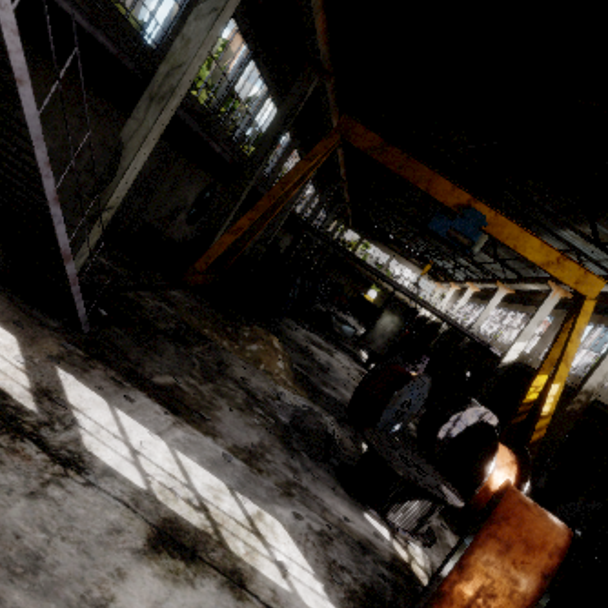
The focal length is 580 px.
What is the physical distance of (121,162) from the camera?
10560mm

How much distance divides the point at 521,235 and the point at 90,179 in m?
12.5

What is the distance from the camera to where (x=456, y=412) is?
1551 cm

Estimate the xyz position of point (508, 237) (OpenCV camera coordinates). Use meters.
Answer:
(6.13, -1.96, 17.72)

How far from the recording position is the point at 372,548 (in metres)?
8.14

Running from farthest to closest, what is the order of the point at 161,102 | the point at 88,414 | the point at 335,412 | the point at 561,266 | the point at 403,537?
the point at 561,266 → the point at 335,412 → the point at 161,102 → the point at 403,537 → the point at 88,414

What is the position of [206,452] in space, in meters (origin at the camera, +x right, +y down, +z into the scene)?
(-1.32, 2.01, 7.73)

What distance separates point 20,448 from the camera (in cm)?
533

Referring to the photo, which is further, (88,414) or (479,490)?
(479,490)

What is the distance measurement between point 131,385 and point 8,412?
2589 millimetres

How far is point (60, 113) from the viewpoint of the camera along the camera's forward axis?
1305 centimetres

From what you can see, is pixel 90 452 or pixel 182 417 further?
pixel 182 417

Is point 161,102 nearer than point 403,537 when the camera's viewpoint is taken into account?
No

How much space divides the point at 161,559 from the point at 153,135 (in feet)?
25.9

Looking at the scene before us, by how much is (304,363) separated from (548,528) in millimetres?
12396

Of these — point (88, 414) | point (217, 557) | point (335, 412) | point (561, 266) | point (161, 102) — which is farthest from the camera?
point (561, 266)

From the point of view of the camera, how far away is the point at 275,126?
1828 centimetres

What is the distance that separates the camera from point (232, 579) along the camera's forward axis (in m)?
5.45

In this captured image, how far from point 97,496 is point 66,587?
128 cm

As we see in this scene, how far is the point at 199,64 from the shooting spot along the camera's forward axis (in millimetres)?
10679

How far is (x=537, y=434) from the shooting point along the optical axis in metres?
16.7

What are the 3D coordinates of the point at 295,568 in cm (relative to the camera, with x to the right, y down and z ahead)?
(-10, 295, 635)

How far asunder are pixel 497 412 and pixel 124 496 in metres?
29.9
